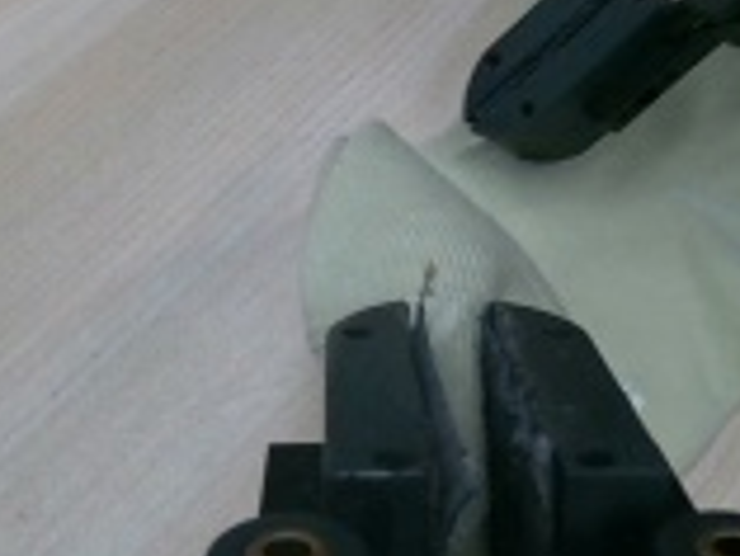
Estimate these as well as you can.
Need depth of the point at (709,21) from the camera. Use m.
That's 0.166 m.
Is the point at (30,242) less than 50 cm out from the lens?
yep
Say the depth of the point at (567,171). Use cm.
Around 21.0 cm.
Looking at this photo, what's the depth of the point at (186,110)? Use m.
It's roughly 0.207 m from the lens.
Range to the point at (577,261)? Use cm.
About 20.1 cm from the camera.
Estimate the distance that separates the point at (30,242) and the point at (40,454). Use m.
Roughly 0.041 m in a straight line.
